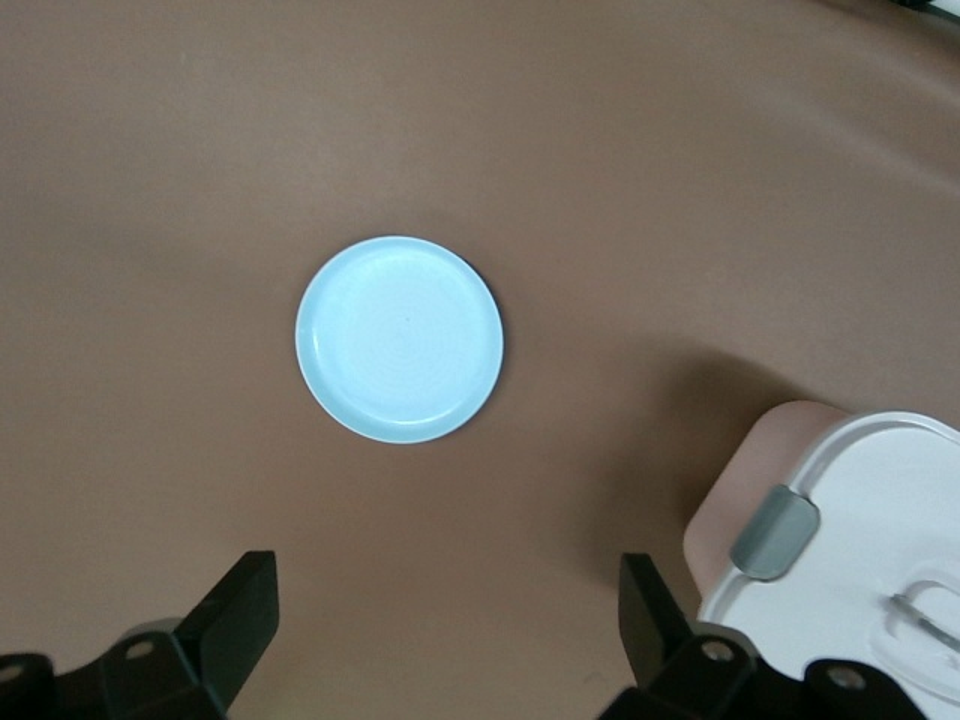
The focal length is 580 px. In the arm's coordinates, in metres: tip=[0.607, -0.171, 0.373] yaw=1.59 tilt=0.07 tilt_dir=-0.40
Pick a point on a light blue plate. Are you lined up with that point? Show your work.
Light blue plate: pixel (398, 318)
Spot straight below the gripper: (485, 373)
Offset right in the image ~ -0.079 m
Offset up in the image ~ 0.050 m
Image right, in the arm's axes = (cos(yaw), sin(yaw)) = (cos(1.59), sin(1.59)) = (-0.019, 1.000)
Image up, in the arm's axes = (-sin(yaw), cos(yaw)) = (-1.000, -0.019)
Move = offset right * image right + offset up * image up = -0.079 * (-0.019, 1.000) + 0.050 * (-1.000, -0.019) = (-0.048, -0.080) m
New position = tip + move = (0.607, -0.171) + (-0.048, -0.080) = (0.559, -0.251) m
Distance to move = sqrt((-0.048)**2 + (-0.080)**2) = 0.093 m
Lined up (within 0.02 m)? 0.093 >= 0.02, so no
